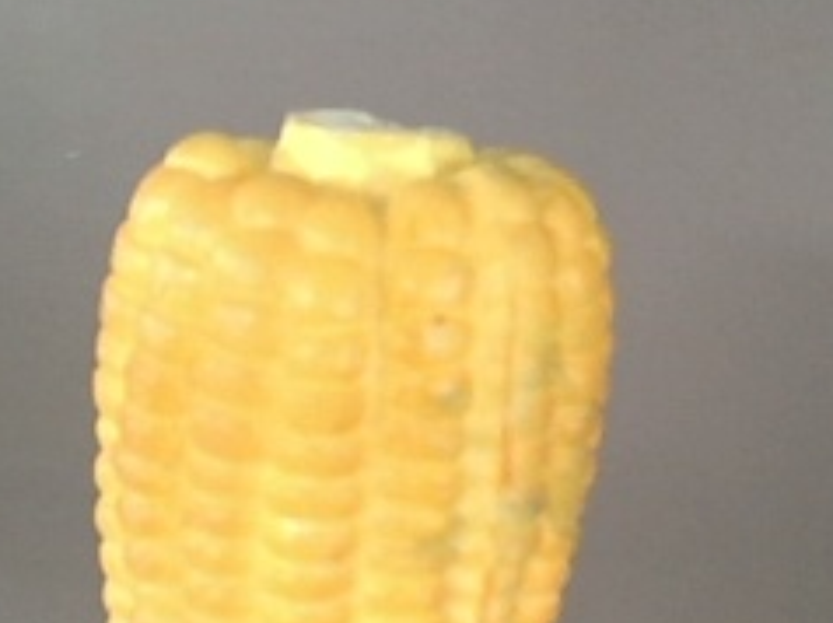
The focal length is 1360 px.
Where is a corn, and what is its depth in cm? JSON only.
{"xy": [358, 313], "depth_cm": 11.2}
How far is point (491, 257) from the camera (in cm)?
11.4
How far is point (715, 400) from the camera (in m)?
0.47
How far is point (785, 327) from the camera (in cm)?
45.9
